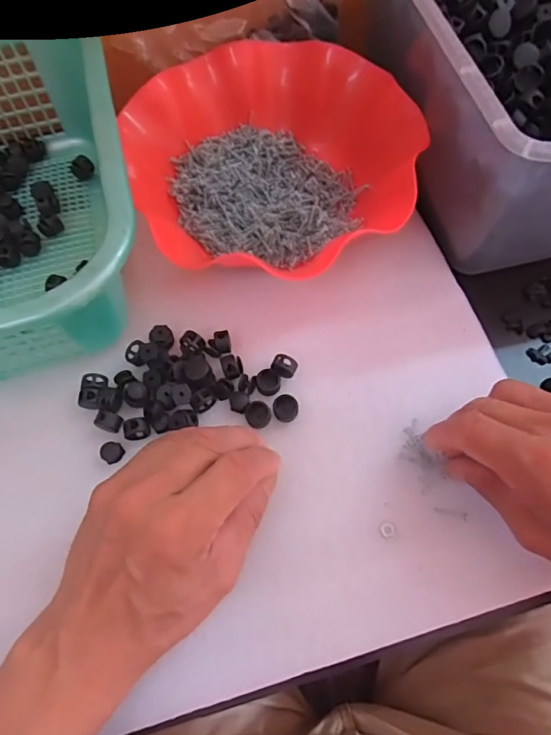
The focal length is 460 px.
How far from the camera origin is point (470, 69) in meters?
0.256

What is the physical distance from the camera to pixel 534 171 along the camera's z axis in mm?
252

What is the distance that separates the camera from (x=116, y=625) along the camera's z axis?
20.6 cm

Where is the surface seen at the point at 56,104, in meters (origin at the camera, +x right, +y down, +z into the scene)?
(-0.194, -0.233, 0.410)

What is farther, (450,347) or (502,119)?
(450,347)

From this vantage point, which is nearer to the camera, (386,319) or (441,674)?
(386,319)

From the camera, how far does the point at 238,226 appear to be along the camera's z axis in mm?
359

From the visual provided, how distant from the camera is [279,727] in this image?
1.295ft

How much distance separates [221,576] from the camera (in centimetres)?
23.2

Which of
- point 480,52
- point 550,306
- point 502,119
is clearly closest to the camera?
point 502,119

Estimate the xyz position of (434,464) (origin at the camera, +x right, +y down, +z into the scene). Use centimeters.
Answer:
(10.2, 6.2, 29.6)

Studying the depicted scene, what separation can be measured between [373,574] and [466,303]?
0.665 ft

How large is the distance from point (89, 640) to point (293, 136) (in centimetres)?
39.4

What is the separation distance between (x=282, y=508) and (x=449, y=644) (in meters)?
0.232

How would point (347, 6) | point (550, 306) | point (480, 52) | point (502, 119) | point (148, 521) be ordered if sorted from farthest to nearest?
point (347, 6), point (550, 306), point (480, 52), point (502, 119), point (148, 521)

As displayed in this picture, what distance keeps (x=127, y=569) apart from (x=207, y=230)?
0.245m

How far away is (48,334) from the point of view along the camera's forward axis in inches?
11.37

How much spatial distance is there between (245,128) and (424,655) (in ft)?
1.596

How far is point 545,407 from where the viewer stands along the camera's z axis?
0.249 meters

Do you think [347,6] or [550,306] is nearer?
[550,306]

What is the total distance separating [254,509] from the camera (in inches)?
9.85

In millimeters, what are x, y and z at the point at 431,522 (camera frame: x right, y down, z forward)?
(96, 95, 284)

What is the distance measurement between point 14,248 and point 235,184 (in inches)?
7.15
